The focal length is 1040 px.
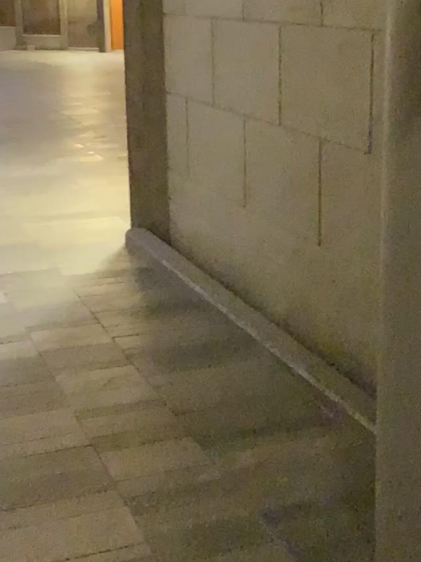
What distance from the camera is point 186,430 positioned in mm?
3328

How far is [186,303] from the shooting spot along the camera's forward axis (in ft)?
15.1

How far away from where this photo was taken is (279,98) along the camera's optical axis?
3965 mm

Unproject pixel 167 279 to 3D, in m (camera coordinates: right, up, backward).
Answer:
(-0.20, 0.01, -4.94)

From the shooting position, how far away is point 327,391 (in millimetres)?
3598

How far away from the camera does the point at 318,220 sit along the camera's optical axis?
12.3ft

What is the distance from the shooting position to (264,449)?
317cm

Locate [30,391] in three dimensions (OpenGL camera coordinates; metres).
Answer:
(-0.62, -0.38, -3.66)

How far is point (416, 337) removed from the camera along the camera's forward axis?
2.23 metres

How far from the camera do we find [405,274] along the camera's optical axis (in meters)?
2.20

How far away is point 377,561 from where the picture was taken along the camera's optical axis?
240cm

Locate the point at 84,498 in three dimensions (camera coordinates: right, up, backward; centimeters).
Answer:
(-35, -59, -290)
